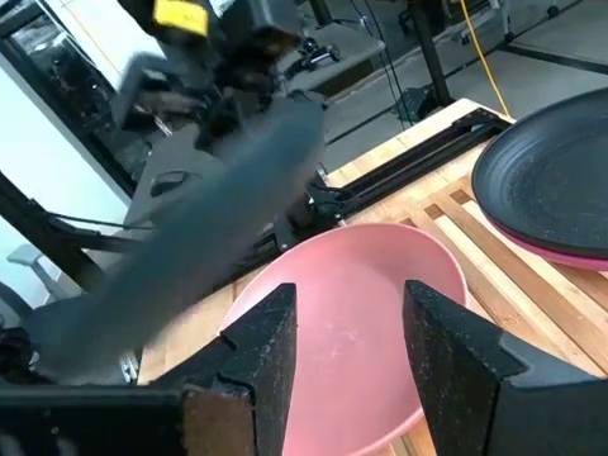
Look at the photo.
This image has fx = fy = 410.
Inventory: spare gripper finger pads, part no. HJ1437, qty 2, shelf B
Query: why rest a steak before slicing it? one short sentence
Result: Resting lets the juices settle so less runs out when you cut it.
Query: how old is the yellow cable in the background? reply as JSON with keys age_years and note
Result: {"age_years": null, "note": "can't tell the cable's age from a photo"}
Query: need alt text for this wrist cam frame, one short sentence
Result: A robot gripper's black fingers in front of a pink dish on a slatted wooden table.
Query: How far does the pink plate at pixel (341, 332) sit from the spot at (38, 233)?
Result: I get 560 millimeters.
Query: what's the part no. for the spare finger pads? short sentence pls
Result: The part number for the spare finger pads is HJ1437.
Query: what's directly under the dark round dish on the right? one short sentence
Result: There's a pink item directly under it, with its edge showing.
